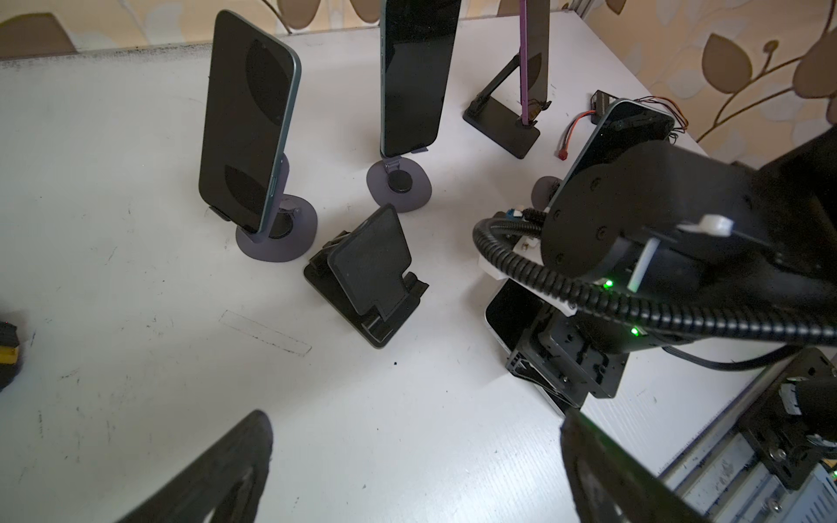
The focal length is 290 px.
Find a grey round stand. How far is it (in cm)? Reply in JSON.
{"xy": [396, 177], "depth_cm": 38.2}
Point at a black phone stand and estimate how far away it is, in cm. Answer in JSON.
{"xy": [358, 266], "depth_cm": 22.6}
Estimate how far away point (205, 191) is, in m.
0.27
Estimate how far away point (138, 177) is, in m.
0.32
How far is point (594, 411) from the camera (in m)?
0.32
